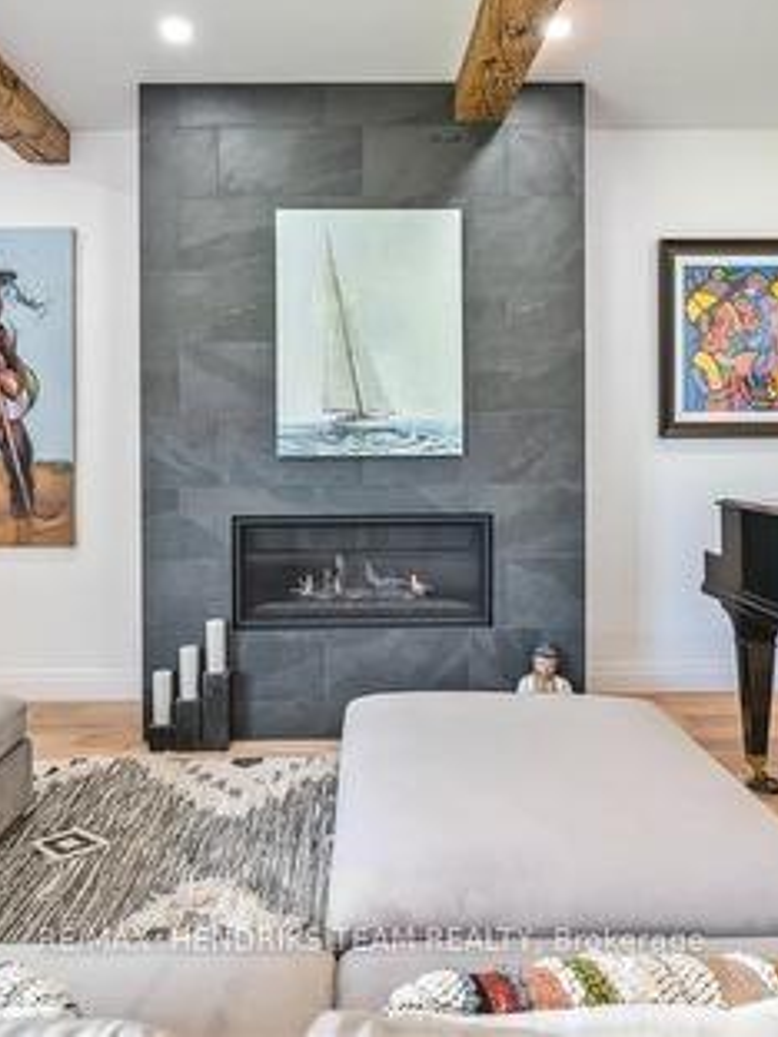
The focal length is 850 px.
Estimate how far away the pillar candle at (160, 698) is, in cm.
341.4
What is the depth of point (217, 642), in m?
3.518
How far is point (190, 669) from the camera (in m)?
3.473
